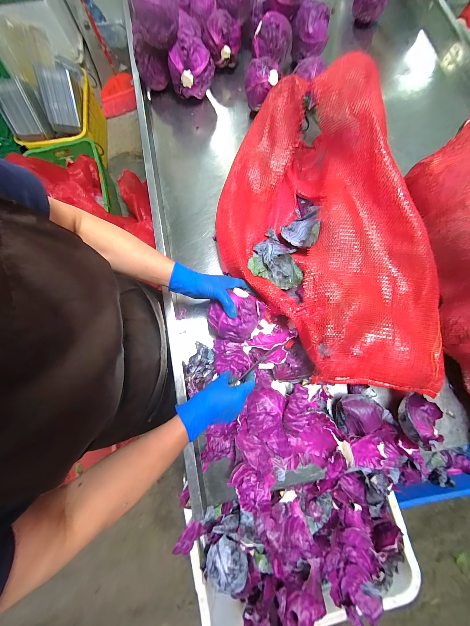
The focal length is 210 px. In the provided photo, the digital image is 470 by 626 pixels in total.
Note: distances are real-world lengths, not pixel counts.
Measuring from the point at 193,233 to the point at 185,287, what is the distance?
10.11 inches

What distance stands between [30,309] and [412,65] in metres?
1.315

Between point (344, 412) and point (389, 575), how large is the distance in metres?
0.495

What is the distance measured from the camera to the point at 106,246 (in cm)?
35.2

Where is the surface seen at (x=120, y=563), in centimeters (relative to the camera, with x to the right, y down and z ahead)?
(-59.5, 130.6, 109.7)

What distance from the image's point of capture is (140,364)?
1.207 feet

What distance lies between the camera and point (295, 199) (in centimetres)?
58.3

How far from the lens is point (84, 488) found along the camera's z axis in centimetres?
27.6

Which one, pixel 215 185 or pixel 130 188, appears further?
pixel 130 188

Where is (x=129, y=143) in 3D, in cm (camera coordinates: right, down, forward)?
(-82.3, -131.5, 163.8)

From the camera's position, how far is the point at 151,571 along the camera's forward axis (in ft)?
3.496

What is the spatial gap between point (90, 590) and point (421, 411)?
1.808 meters

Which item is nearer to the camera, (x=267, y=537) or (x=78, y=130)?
(x=267, y=537)

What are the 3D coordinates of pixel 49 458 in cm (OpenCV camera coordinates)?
(-16.1, 12.6, 18.2)

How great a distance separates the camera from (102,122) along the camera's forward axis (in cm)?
155.6

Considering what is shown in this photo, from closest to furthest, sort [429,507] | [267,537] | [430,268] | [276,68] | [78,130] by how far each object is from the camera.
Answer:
[430,268] → [267,537] → [276,68] → [429,507] → [78,130]

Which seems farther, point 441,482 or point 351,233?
point 441,482

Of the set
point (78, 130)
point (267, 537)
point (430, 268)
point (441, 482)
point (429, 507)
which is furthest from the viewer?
point (78, 130)

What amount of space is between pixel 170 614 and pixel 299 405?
1.483 meters

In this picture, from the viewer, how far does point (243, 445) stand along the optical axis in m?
0.436

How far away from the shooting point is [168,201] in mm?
616

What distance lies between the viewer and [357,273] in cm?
46.6

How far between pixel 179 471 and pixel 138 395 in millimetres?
1087
